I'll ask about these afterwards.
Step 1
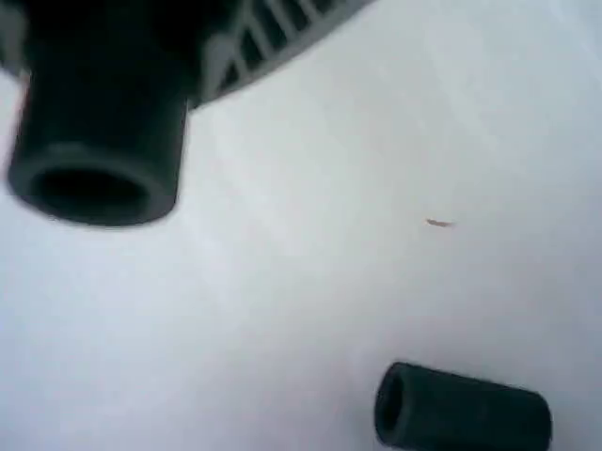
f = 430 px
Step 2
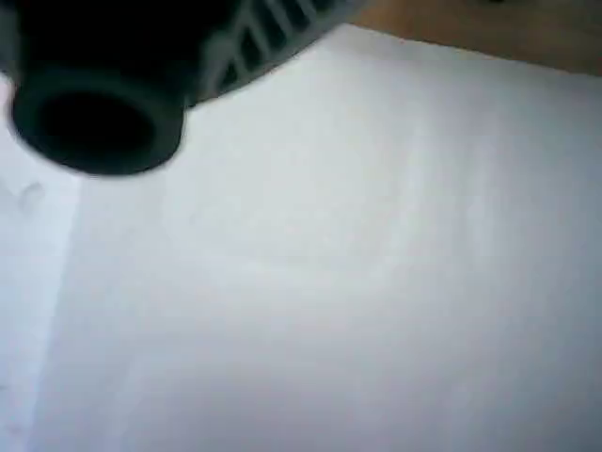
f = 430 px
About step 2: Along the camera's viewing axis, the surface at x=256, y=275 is 226 millimetres out.
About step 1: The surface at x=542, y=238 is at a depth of 214 millimetres.
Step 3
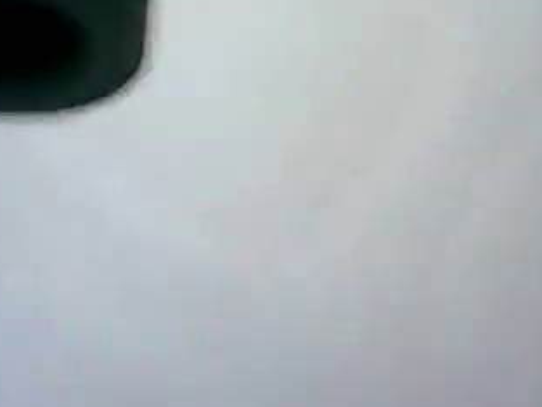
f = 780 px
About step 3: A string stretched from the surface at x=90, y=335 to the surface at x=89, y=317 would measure 6 millimetres.
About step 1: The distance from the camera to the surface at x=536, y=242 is 215 millimetres.
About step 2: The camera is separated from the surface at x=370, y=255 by 229 millimetres.
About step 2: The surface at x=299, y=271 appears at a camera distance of 227 millimetres.
